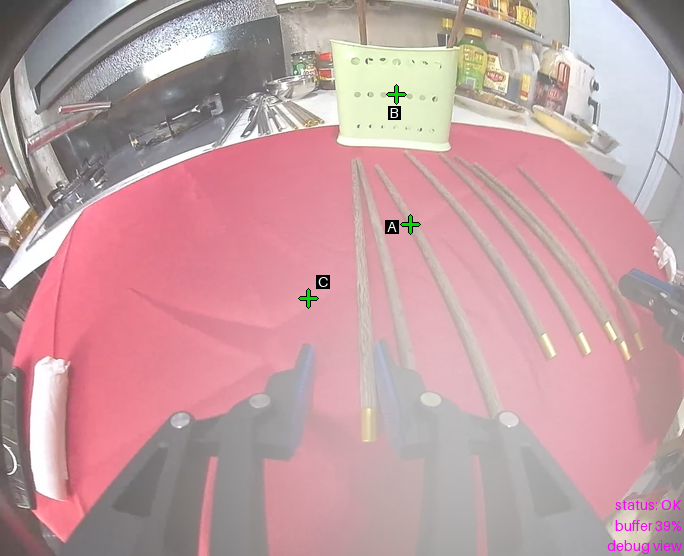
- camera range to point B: 22.7 centimetres
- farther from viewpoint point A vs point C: Point A
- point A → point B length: 17.1 centimetres
